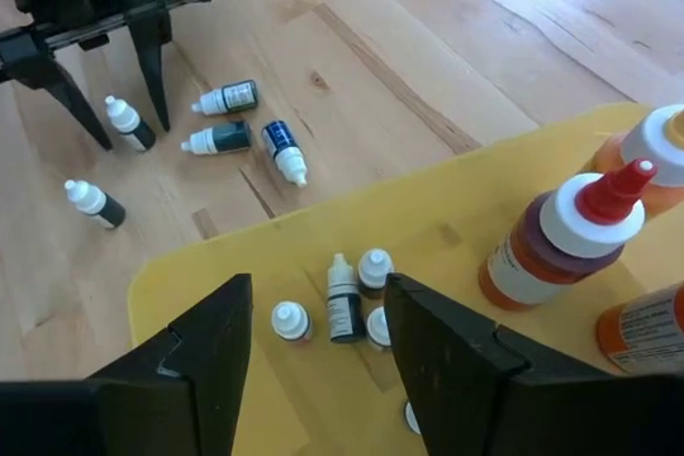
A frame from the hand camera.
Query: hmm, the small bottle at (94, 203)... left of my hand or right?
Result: left
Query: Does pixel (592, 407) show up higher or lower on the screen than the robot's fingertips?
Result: lower
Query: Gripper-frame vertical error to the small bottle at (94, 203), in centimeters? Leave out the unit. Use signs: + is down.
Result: 2.2
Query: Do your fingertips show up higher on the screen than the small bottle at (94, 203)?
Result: no
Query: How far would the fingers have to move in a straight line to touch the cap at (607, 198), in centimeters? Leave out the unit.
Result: 9.7
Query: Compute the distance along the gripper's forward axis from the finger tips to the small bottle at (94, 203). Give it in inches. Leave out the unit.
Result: 5.9
